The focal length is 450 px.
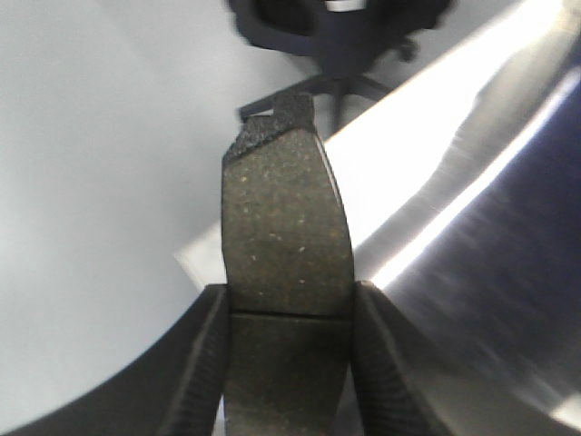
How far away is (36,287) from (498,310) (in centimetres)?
123.0

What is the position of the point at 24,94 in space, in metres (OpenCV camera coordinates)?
(-0.925, -0.382, 1.576)

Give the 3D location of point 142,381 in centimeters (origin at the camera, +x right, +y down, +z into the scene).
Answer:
(-2.4, 2.9, 7.4)

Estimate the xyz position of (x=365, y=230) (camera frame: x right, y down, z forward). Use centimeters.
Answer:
(6.2, 2.2, 36.9)

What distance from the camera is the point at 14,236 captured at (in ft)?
4.253

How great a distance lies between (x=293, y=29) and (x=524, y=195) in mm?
710

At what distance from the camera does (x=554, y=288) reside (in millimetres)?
317

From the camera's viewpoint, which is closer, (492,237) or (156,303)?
(492,237)

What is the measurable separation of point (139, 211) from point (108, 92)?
508mm

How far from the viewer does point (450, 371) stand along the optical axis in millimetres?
78

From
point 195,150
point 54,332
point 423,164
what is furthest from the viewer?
point 195,150

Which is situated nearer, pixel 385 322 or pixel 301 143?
pixel 385 322

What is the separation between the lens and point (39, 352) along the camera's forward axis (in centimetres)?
112.4

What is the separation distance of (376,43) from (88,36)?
1.249m

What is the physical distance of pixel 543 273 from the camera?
0.323 m

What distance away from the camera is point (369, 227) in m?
0.370

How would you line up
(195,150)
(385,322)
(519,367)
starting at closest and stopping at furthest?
(385,322) < (519,367) < (195,150)

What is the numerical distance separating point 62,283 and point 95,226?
17.7 cm

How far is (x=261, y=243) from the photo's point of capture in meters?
0.126

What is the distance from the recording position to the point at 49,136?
1.470 meters

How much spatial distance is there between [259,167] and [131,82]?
1590 millimetres

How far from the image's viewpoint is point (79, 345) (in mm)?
1124

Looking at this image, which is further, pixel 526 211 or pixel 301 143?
pixel 526 211
